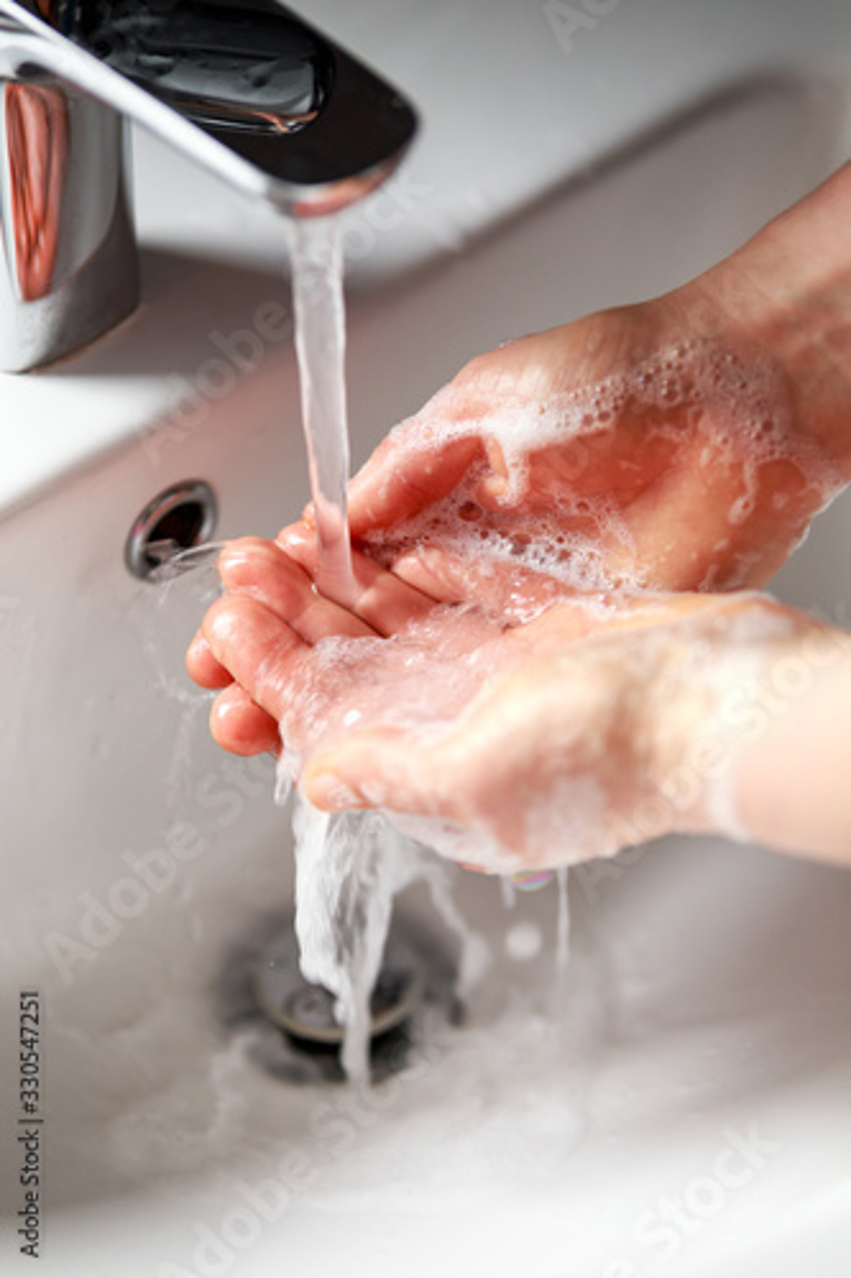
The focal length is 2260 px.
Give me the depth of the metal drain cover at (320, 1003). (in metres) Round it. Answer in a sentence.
Measured from the camera, the metal drain cover at (320, 1003) is 0.84m away.

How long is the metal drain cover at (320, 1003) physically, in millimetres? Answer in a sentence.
The actual length of the metal drain cover at (320, 1003) is close to 62mm.

